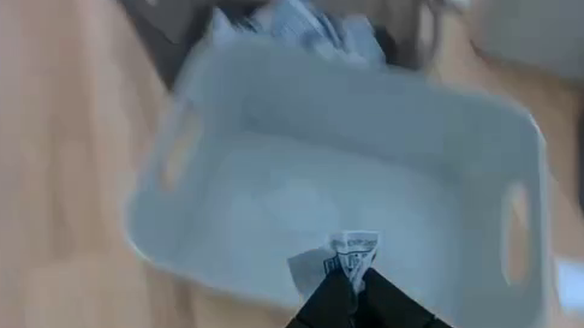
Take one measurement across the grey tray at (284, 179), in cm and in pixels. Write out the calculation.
Physical size ~ 19.7 cm
Opposite edges: (157, 139), (547, 245)
Size in the image = sqrt((547 - 157)**2 + (245 - 139)**2) = 404 px
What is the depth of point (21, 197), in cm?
25.6
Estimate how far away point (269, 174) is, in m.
0.276
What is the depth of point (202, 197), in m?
0.256
